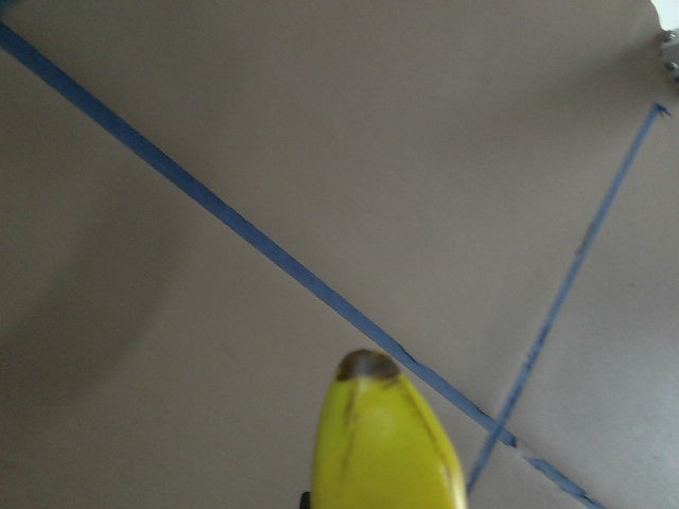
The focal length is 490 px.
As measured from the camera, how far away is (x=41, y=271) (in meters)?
0.243

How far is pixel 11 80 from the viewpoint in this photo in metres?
0.237

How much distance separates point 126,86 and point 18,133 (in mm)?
57

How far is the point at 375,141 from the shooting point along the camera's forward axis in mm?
319

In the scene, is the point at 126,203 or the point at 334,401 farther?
the point at 126,203

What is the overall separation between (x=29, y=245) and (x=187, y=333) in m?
0.089

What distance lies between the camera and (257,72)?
0.287 m

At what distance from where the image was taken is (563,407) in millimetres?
387

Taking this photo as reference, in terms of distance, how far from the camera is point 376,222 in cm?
31.9

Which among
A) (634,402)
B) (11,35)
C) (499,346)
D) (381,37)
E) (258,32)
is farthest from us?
(634,402)

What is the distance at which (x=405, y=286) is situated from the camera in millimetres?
328

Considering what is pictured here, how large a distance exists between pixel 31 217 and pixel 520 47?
1.124 ft

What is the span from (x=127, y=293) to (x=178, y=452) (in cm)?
9.1

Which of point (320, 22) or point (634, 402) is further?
point (634, 402)

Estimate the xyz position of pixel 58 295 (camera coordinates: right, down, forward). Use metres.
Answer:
(-0.140, 0.019, 0.246)

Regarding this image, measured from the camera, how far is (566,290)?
0.388 metres

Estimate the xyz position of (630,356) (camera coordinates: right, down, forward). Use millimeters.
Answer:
(248, 85, 420)

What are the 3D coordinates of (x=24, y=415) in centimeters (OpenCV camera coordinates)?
(-15.4, 7.7, 24.0)

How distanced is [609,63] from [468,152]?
0.559 feet

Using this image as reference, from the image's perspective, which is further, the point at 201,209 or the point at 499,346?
the point at 499,346

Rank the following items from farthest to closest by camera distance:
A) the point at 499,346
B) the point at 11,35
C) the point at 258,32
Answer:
the point at 499,346, the point at 258,32, the point at 11,35

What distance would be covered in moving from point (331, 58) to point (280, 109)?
48mm

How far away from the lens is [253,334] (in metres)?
0.286
